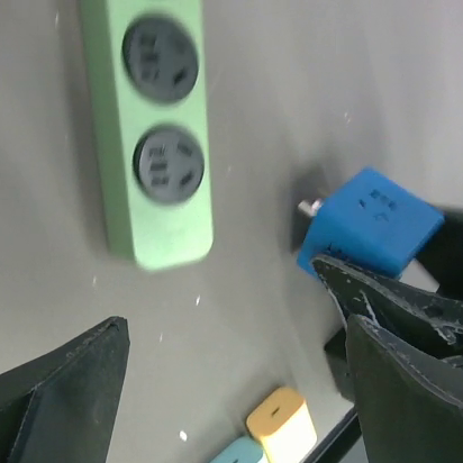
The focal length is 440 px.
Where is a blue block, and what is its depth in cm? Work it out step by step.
Position in the image: (373, 225)
Edges: (321, 208), (408, 263)
Size in the image = √((408 - 321)² + (263 - 208)²) = 103 px
Real size ≈ 5.9 cm
Depth = focal length · real size / size in the image = 440 · 5.9 / 103 = 25.2 cm
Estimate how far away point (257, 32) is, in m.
0.251
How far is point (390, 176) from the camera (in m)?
0.361
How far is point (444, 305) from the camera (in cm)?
22.3
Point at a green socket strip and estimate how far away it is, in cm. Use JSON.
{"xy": [143, 44], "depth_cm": 18.1}
